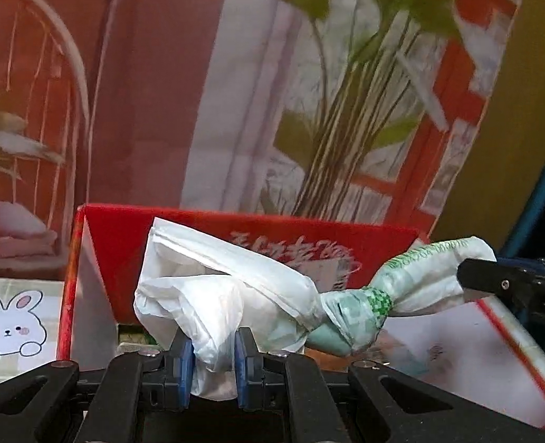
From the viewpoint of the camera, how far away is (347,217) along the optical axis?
52.2cm

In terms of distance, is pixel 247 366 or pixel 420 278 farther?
pixel 420 278

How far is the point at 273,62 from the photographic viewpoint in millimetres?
389

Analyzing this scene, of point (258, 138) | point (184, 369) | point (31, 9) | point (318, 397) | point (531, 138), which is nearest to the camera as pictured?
point (318, 397)

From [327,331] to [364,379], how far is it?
0.296 ft

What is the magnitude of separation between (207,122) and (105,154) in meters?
0.115

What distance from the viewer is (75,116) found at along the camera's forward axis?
1.173 ft

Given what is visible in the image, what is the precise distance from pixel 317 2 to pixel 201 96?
0.160 m

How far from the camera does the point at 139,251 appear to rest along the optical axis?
0.903ft

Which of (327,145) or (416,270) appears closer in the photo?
(416,270)

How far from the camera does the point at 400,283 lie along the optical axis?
210 mm

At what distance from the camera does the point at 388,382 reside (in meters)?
0.089

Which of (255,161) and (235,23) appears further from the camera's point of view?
(255,161)

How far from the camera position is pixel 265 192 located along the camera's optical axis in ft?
1.562

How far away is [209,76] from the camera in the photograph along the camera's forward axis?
37.9 cm

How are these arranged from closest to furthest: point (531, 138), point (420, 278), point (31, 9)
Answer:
1. point (420, 278)
2. point (31, 9)
3. point (531, 138)

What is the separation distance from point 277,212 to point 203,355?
37.2 centimetres

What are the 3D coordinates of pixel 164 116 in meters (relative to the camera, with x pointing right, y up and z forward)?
(-0.110, 0.111, 0.390)

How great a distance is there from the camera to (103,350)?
231mm

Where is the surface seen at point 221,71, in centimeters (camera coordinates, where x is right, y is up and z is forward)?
(-4.8, 15.3, 38.0)

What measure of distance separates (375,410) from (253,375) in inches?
1.45

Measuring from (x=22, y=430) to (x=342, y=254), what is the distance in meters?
0.306

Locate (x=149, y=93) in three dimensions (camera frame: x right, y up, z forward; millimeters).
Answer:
(-121, 131, 371)
